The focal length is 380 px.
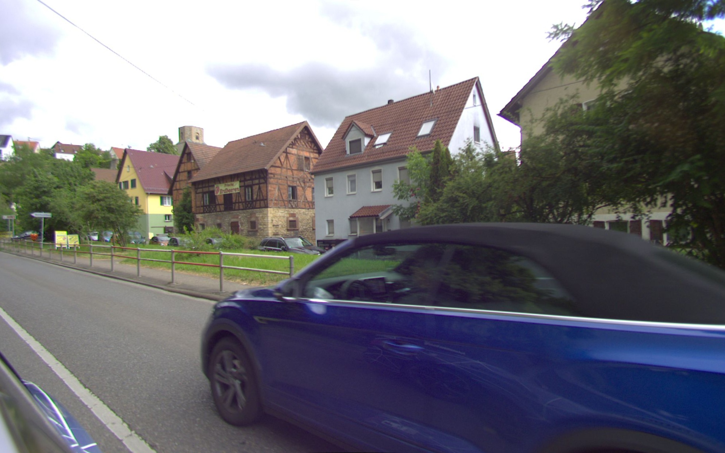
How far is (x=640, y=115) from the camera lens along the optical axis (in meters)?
5.63

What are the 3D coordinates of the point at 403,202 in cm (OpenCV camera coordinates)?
(278, -128, 2227)

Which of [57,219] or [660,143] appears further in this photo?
[57,219]

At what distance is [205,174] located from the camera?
38.1 meters

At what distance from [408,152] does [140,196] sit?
50451 mm

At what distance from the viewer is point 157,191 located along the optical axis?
57597 millimetres

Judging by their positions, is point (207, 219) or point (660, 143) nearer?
point (660, 143)

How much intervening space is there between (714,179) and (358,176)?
67.5 ft

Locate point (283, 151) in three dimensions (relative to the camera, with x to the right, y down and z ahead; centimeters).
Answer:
(-654, -634, 3334)

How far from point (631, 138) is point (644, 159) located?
338 millimetres

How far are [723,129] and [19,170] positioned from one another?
98182 millimetres

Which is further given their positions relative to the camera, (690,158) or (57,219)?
(57,219)

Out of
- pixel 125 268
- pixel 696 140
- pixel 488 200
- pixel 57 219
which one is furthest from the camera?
pixel 57 219

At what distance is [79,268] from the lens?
15833mm

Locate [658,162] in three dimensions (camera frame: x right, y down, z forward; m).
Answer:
(4.09, -0.82, 5.11)

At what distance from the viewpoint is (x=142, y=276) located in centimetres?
1266

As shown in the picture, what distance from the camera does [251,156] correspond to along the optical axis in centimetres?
3568

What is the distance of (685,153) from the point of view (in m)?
4.67

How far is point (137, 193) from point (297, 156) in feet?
119

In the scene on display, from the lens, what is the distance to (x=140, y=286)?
10.7 metres

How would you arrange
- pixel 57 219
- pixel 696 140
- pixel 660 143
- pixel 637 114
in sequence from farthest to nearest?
1. pixel 57 219
2. pixel 637 114
3. pixel 660 143
4. pixel 696 140

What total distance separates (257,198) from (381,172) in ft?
46.0

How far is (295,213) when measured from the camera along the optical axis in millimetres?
34704
